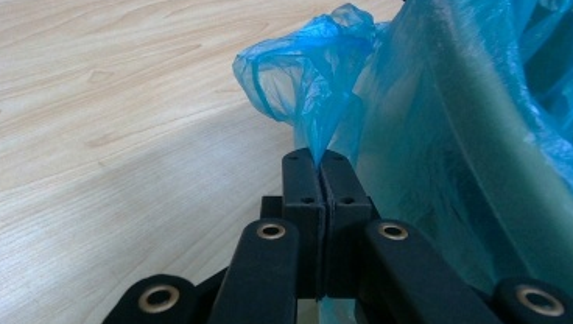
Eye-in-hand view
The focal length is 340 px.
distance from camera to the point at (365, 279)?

7.5 centimeters

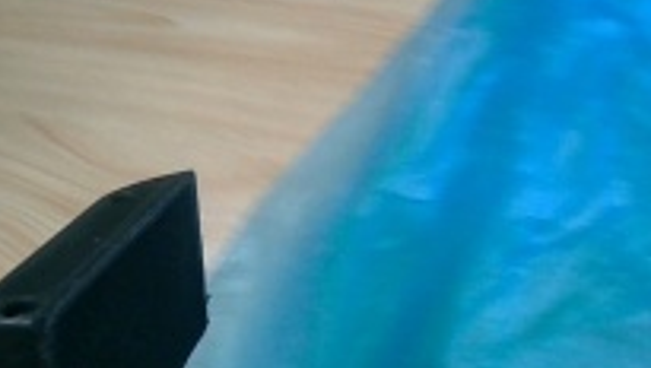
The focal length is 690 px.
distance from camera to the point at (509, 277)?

17.2 centimeters

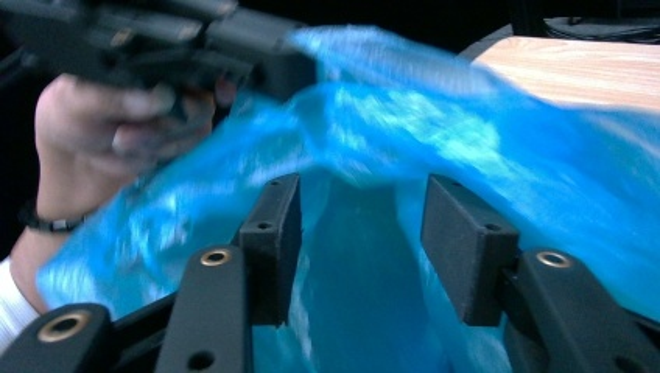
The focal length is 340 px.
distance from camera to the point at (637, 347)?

4.9 centimeters

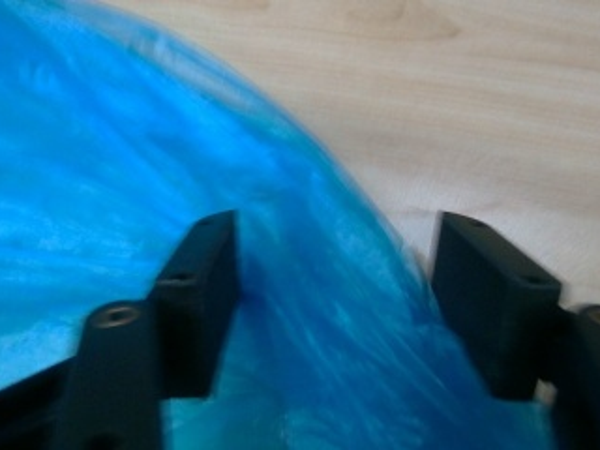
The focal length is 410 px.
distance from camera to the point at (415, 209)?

11.7 centimeters

